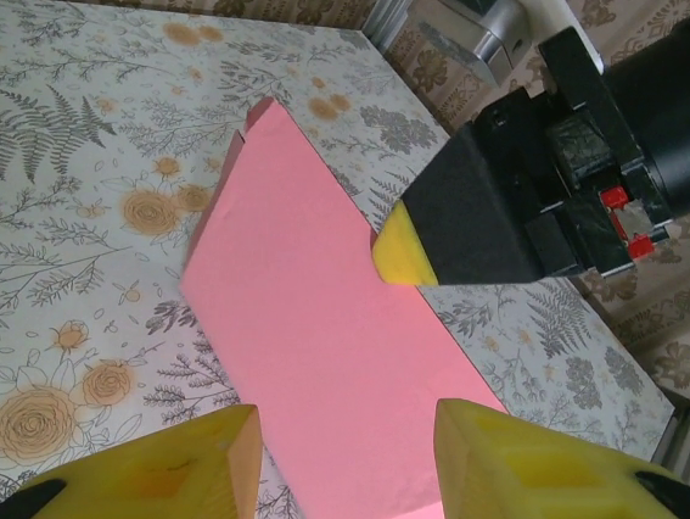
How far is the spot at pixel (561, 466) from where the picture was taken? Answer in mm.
71 millimetres from the camera.

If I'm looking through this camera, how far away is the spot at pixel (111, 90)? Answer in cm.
Approximately 43.1 centimetres.

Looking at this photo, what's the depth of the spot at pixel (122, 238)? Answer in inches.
13.9 inches.

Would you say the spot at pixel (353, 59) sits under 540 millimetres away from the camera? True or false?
false

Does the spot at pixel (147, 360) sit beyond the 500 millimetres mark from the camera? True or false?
false

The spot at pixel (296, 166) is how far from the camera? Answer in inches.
8.7 inches or so.

